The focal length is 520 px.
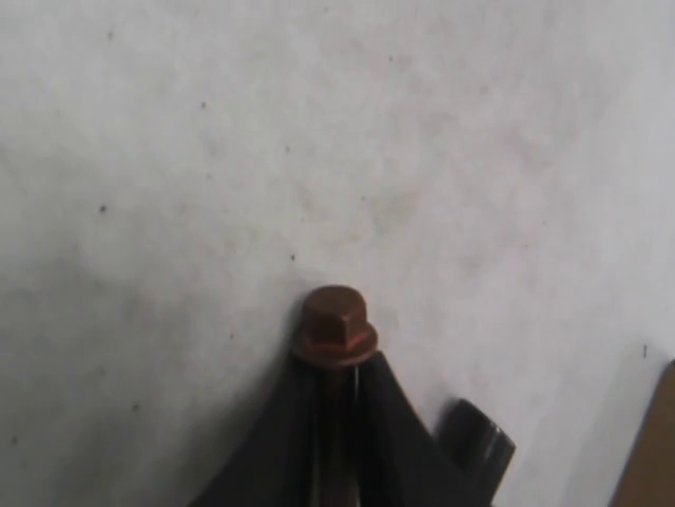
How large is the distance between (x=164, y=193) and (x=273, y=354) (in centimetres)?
4.1

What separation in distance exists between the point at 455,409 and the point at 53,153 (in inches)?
4.33

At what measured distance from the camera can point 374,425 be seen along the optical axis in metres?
0.10

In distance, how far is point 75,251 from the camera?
0.312 ft

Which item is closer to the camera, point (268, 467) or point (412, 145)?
point (268, 467)

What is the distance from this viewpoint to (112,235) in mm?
97

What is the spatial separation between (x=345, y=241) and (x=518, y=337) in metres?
0.06

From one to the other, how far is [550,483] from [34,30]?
0.578 feet

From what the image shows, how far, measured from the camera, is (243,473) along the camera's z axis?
3.18 inches

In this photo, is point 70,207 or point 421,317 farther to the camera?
point 421,317

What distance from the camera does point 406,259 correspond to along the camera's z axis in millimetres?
125

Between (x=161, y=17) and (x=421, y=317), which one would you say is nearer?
(x=161, y=17)

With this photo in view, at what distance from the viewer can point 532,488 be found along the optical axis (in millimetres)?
161

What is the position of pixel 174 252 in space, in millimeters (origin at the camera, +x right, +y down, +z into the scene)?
(-31, 4, 102)

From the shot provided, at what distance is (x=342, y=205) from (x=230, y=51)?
38 mm

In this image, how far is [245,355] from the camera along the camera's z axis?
4.43 inches

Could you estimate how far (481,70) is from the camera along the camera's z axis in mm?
123

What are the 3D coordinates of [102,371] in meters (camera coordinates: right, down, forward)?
(-0.045, 0.026, 0.101)

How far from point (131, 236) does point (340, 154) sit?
0.04m

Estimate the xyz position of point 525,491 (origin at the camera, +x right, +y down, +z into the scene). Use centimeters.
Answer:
(5.6, 7.7, 16.0)

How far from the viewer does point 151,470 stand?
0.359ft
